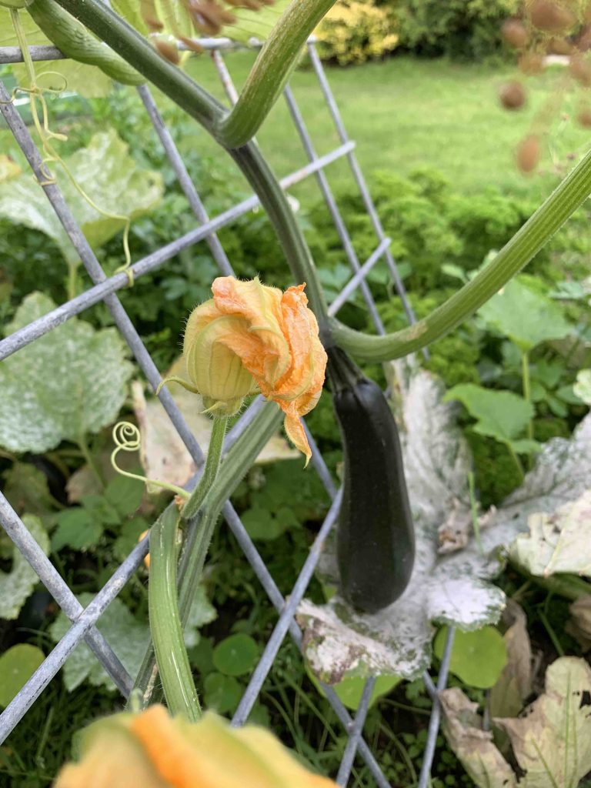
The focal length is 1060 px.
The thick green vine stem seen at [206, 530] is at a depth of twenty-two inches.
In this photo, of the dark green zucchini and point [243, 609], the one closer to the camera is the dark green zucchini.
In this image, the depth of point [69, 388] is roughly thirty-three inches.
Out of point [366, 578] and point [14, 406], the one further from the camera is point [14, 406].
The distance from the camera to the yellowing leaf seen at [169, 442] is thirty-two inches.
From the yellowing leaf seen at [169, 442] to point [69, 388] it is four inches.
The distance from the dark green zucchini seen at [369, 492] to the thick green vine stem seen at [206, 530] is seven inches.
